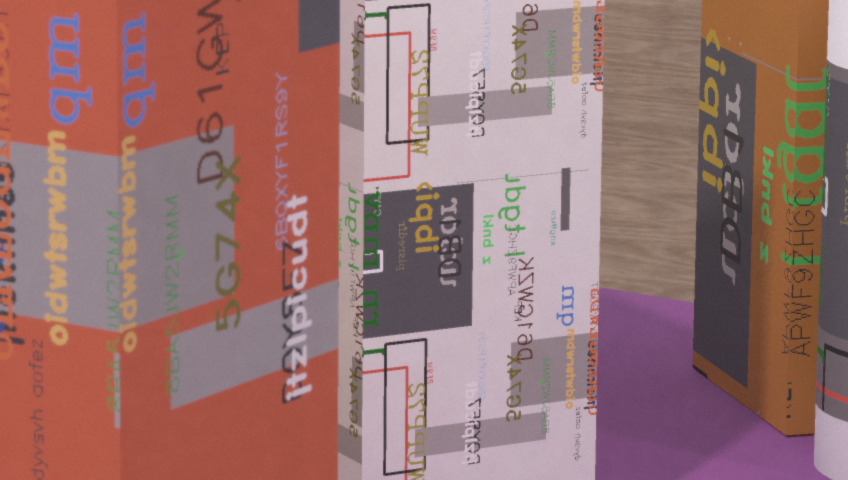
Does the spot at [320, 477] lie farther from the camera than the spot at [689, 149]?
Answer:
no
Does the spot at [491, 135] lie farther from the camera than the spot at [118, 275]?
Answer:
yes
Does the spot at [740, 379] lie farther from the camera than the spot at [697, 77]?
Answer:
no
